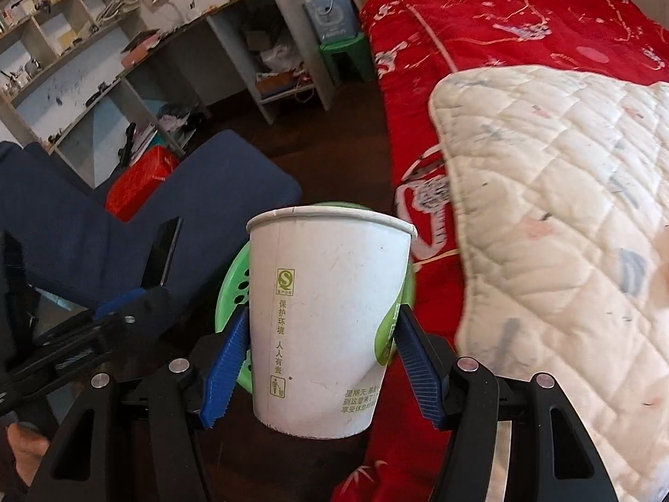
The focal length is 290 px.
A grasp on the white paper cup requires a jaw opening of about 5.3 cm.
The white paper cup appears at a camera distance of 9.1 cm.
The camera is separated from the green stool located at (356, 48) by 129.5 cm.
From the lens, the red cover located at (142, 178) is about 72.9 cm away.
